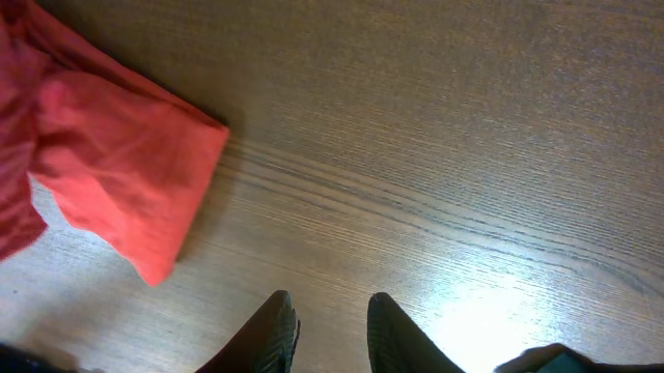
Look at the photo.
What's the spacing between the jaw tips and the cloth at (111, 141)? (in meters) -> 0.255 m
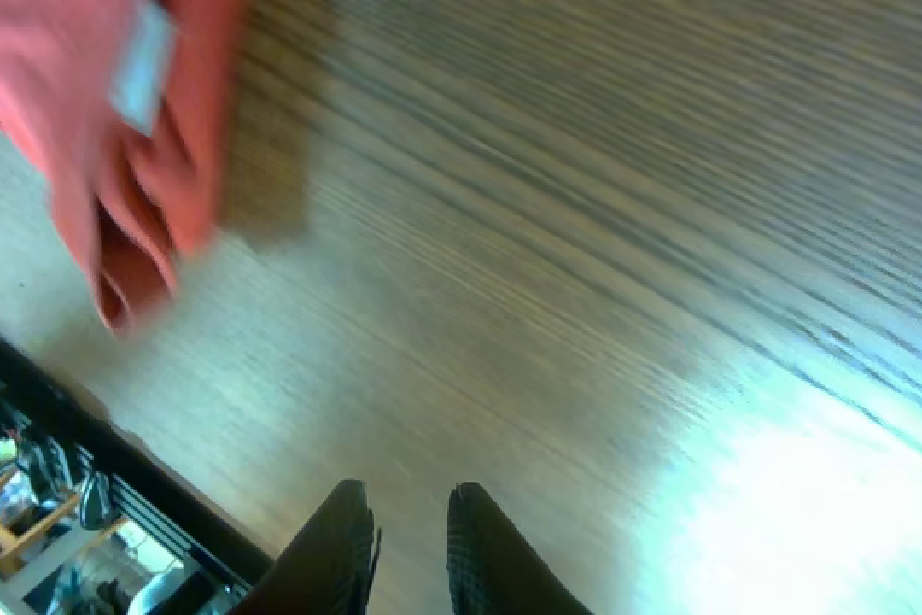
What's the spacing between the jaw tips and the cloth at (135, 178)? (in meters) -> 0.179 m
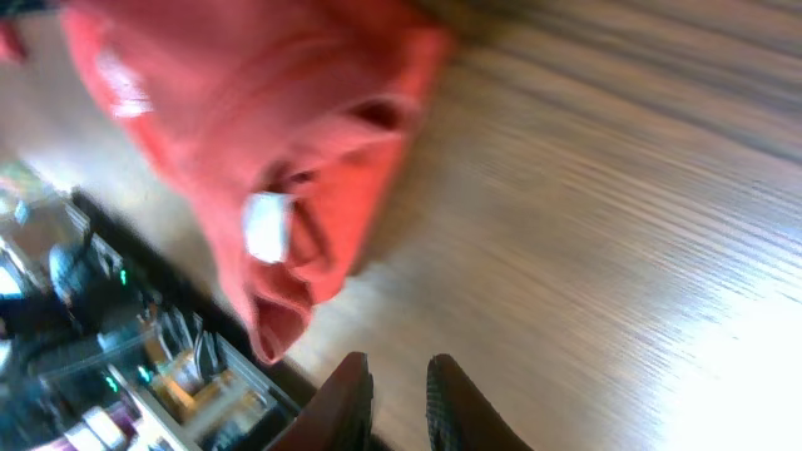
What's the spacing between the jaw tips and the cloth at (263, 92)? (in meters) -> 0.093 m
